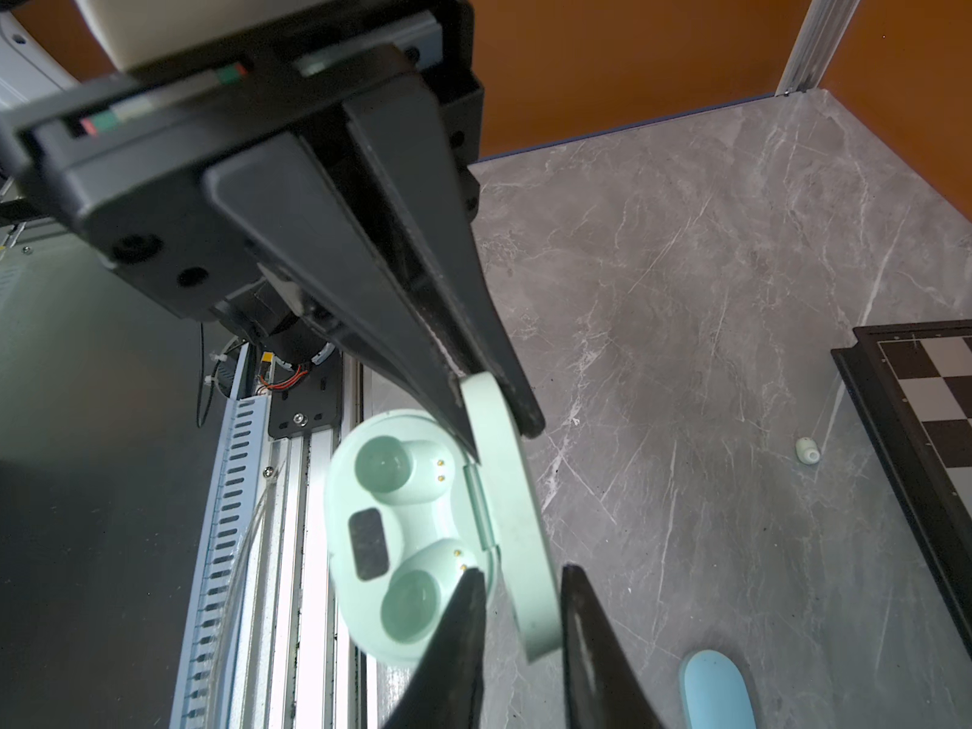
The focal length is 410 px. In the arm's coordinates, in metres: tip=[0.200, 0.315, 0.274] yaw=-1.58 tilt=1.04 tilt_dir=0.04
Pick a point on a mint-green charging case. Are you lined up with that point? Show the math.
Mint-green charging case: at (457, 509)
Going straight down, the gripper lands at: (518, 586)
Offset right in the picture ≈ -0.016 m
Offset up in the picture ≈ 0.016 m
Picture right, in the arm's axes = (cos(yaw), sin(yaw)) = (cos(-1.58), sin(-1.58)) = (-0.009, -1.000)
Picture up, in the arm's axes = (-sin(yaw), cos(yaw)) = (1.000, -0.009)
Move = offset right * picture right + offset up * picture up = -0.016 * (-0.009, -1.000) + 0.016 * (1.000, -0.009) = (0.016, 0.016) m
Goal = tip + move = (0.200, 0.315) + (0.016, 0.016) = (0.216, 0.331) m
Distance to move = sqrt(0.016^2 + 0.016^2) = 0.023 m
Lined up (within 0.02 m)? 0.023 >= 0.02, so no
